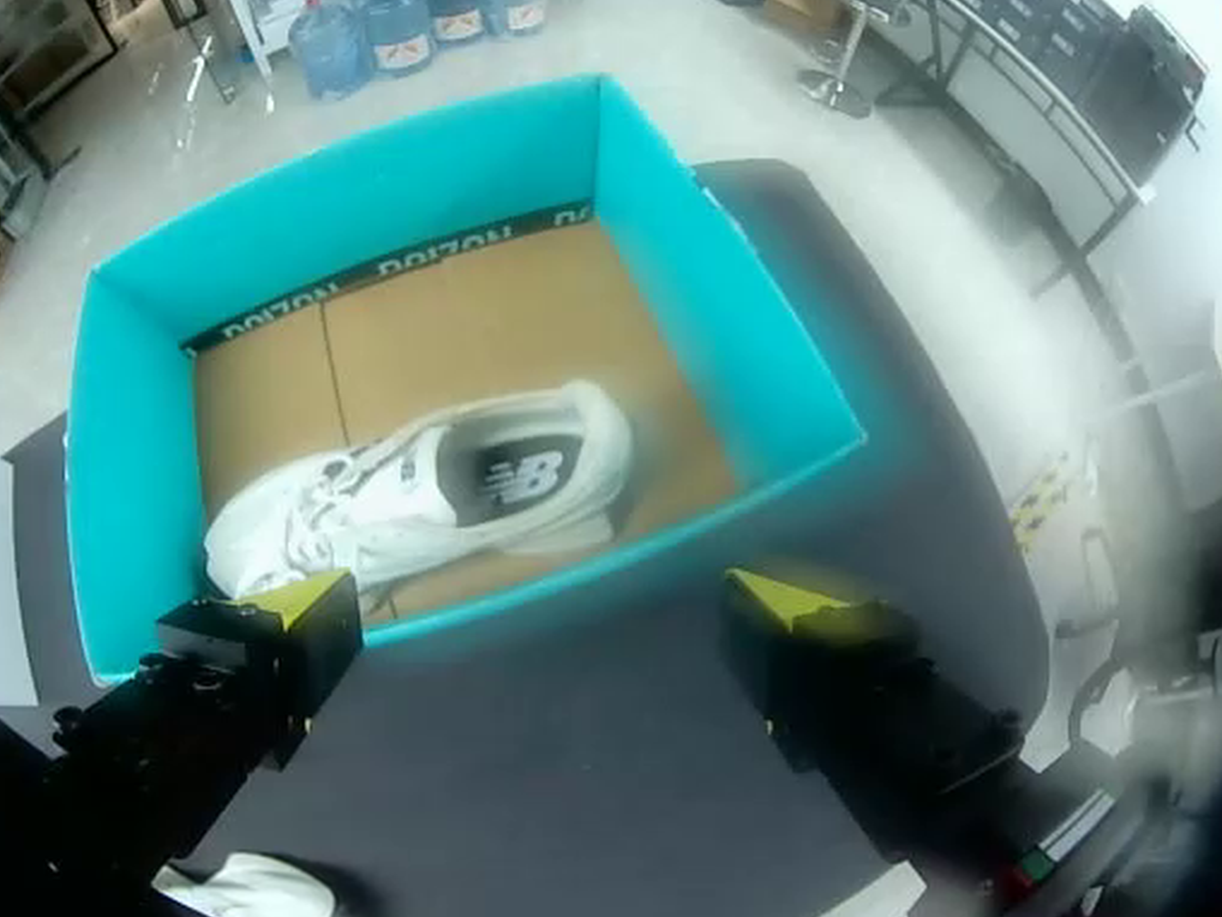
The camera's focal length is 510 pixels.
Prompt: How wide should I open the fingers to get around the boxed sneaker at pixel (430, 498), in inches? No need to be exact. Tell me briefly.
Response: Edge to edge, the boxed sneaker at pixel (430, 498) spans 3 inches.

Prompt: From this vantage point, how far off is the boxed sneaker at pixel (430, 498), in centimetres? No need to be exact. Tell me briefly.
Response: The boxed sneaker at pixel (430, 498) appears at a camera distance of 23 centimetres.

